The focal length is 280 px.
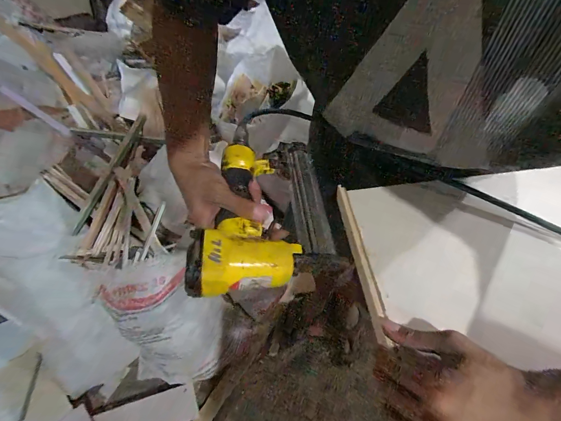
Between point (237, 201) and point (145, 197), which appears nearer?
point (237, 201)

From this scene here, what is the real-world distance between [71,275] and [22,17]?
120.2 centimetres

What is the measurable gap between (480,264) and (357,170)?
185 mm

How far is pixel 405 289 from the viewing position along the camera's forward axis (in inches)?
13.06

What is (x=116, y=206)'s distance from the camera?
774 mm

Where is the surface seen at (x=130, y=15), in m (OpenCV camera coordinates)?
(-0.578, -0.751, 1.074)

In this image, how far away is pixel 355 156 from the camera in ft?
1.303

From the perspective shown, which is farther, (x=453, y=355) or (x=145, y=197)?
(x=145, y=197)

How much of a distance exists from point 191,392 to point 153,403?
126 millimetres

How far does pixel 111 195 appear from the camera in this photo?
2.509ft

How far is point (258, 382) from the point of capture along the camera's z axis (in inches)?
39.46

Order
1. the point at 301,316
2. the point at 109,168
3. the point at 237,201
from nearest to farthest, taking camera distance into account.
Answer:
1. the point at 237,201
2. the point at 109,168
3. the point at 301,316

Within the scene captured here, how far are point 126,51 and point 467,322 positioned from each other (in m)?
1.410

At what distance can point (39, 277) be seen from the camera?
856 millimetres

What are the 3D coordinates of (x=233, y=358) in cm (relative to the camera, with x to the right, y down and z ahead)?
(-17.3, 53.9, 101.8)

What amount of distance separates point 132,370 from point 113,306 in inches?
16.13

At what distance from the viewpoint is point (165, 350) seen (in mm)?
835

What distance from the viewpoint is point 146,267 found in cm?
73.8

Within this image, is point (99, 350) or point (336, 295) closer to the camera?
point (99, 350)

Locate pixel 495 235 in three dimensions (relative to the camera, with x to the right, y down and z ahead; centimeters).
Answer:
(26.7, 3.1, 34.7)

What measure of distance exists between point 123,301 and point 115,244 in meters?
0.158

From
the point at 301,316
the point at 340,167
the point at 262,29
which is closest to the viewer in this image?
the point at 340,167

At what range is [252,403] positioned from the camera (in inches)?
38.07
